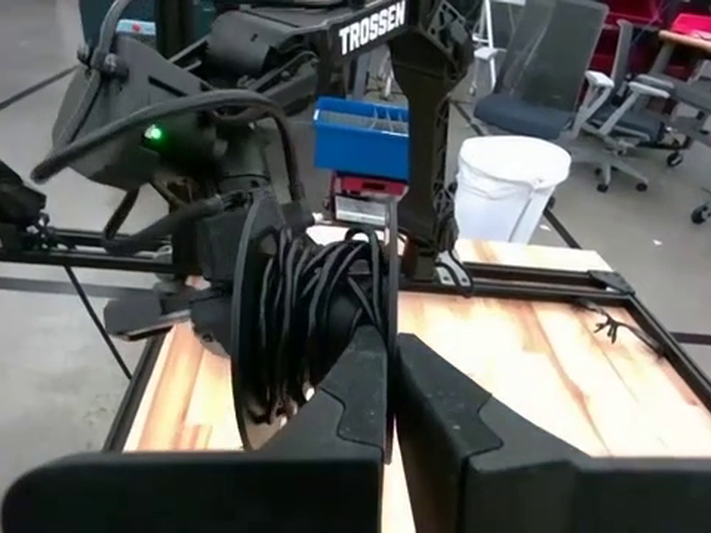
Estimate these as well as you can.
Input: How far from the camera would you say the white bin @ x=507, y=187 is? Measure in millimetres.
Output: 1825 mm.
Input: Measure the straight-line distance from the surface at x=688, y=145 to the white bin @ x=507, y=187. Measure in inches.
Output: 126.6 in.
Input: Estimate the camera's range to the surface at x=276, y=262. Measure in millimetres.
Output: 123 mm.
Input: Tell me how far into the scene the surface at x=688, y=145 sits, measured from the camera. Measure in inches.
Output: 159.4 in.
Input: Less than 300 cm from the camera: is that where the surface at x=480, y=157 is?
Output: Yes.
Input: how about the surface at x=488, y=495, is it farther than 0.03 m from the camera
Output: Yes.
